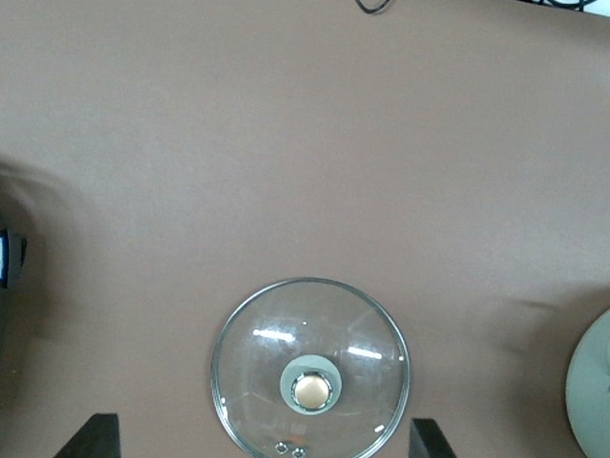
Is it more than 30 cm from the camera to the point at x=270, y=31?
Yes.
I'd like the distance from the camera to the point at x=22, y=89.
The point at x=22, y=89 has a depth from the camera of 59.5 cm.
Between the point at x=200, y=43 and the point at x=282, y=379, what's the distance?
Measured point to point, the point at x=200, y=43 and the point at x=282, y=379 are 40.9 cm apart.
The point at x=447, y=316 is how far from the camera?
The point at x=447, y=316 is at a depth of 59.8 cm.
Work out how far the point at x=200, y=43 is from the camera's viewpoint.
The point at x=200, y=43 has a depth from the camera of 60.2 cm.
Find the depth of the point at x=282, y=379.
Looking through the camera, the point at x=282, y=379 is about 55.3 cm away.
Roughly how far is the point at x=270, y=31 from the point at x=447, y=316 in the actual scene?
distance from the point at x=270, y=31 to the point at x=447, y=316 is roughly 40.6 cm
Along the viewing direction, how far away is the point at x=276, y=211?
The point at x=276, y=211 lies at roughly 59.7 cm from the camera.
